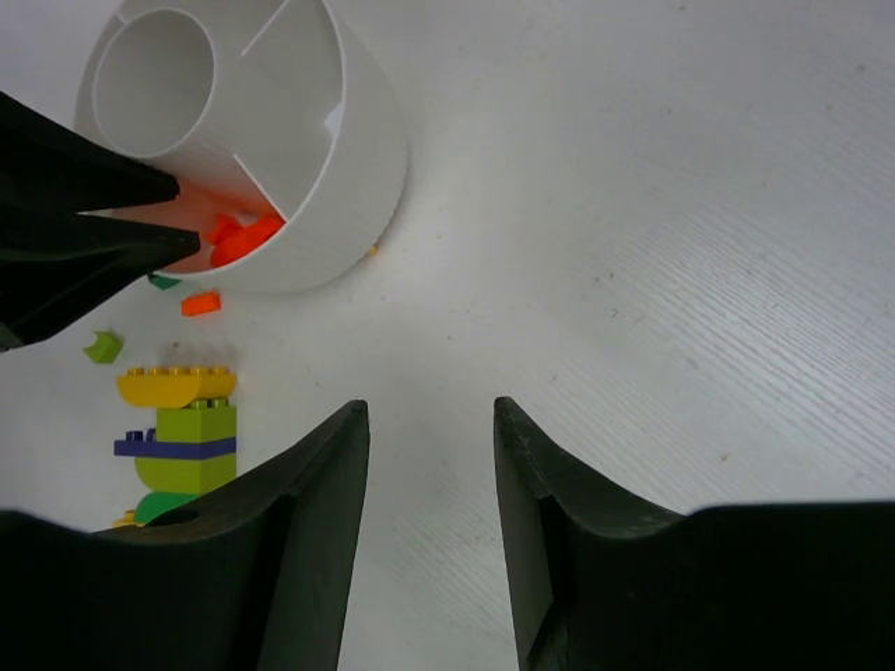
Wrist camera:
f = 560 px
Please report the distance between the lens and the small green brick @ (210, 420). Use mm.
318 mm
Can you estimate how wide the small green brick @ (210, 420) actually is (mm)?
23 mm
